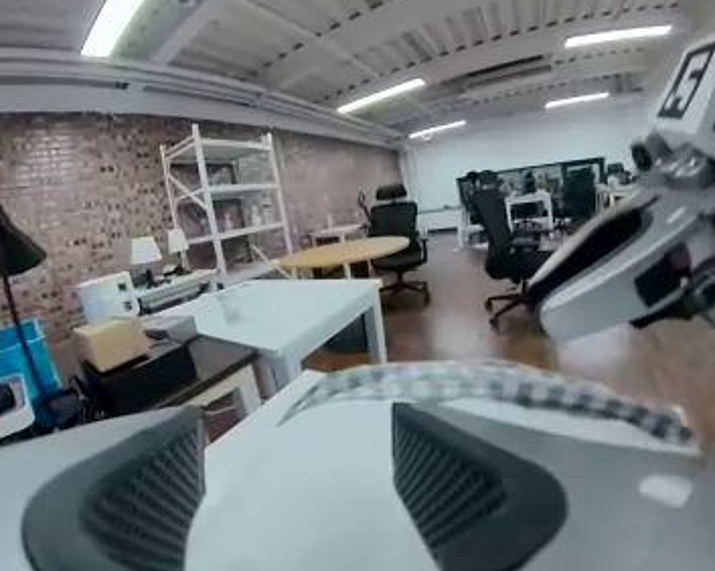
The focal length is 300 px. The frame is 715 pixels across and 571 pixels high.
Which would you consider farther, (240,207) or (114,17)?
(240,207)

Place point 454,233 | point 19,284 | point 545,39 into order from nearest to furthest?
point 19,284 < point 545,39 < point 454,233

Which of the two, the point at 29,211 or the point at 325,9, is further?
the point at 325,9

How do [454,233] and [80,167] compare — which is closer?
[80,167]

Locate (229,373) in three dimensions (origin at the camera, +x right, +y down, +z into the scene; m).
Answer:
(-0.291, 0.212, 0.662)

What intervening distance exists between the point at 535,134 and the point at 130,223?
6637mm

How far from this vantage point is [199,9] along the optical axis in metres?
1.38

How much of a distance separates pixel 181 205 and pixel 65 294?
1.34m

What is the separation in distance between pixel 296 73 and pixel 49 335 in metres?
3.52

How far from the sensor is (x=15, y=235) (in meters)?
0.37

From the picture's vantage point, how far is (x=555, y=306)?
0.16 m

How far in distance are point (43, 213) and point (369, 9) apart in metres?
3.46

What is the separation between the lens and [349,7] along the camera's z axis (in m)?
2.25

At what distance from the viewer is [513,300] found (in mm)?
2444

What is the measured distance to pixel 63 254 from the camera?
1.70 m

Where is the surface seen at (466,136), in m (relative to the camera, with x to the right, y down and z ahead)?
(2.184, -2.806, 5.480)

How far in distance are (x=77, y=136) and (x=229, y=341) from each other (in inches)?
100.71

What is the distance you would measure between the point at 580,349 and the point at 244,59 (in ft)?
13.06

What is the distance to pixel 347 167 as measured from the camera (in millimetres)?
5242

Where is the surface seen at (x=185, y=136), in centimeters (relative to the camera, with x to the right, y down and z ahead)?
(-173.8, -154.1, 260.0)

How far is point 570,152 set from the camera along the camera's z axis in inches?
202.01

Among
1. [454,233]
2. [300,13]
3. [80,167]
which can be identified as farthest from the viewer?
[454,233]

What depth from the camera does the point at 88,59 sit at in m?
1.33
